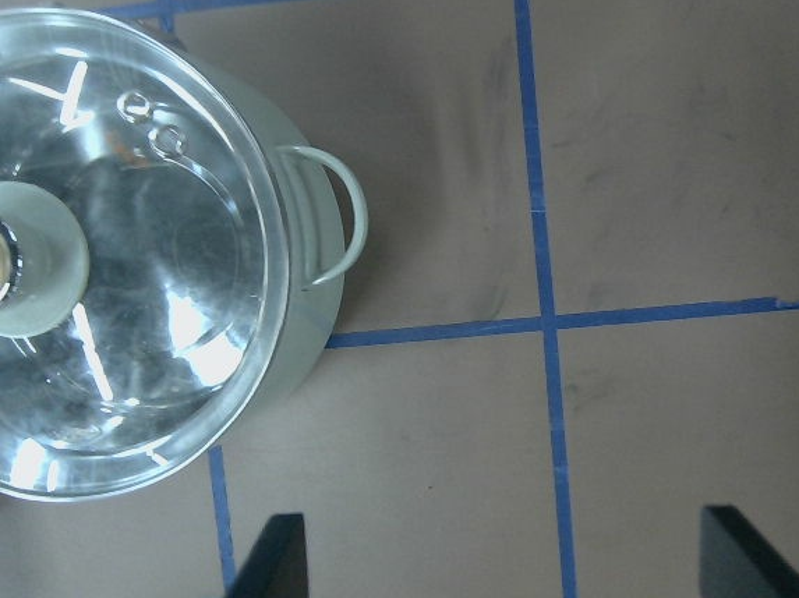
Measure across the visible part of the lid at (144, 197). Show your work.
Real size ≈ 22.5 cm
Opposite edges: (144, 32), (144, 484)
Size in pixels = 484 − 32 = 452 px
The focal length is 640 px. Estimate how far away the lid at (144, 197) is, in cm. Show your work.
Distance = focal length × real size / size in pixels = 640 × 22.5 / 452 = 31.9 cm
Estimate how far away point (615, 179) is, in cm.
42.8
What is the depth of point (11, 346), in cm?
35.3
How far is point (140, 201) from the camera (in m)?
0.347
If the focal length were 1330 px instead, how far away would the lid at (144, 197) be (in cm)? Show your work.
Distance = focal length × real size / size in pixels = 1330 × 22.5 / 452 = 66.2 cm
